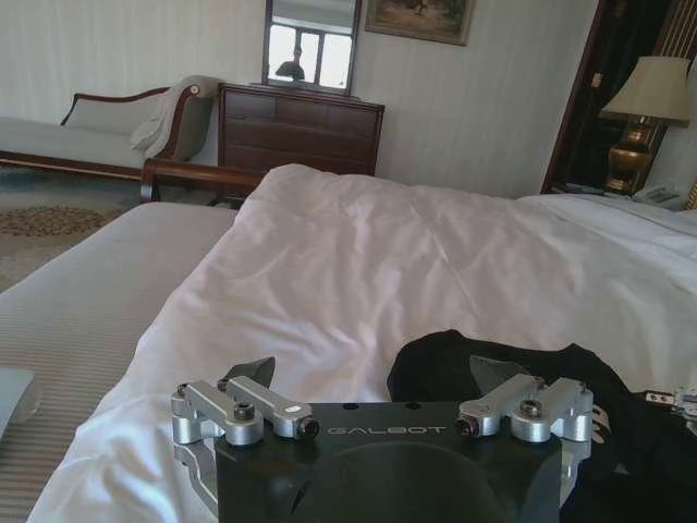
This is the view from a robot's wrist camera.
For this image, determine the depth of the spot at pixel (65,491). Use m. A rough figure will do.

0.3 m

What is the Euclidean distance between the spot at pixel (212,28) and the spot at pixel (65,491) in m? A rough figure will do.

3.6 m

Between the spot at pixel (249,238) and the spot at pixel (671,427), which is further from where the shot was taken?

the spot at pixel (249,238)

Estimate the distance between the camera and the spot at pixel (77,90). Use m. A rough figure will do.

3.3 m

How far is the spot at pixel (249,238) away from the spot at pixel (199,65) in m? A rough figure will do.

3.0 m

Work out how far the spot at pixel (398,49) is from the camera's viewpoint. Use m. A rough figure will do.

3.3 m

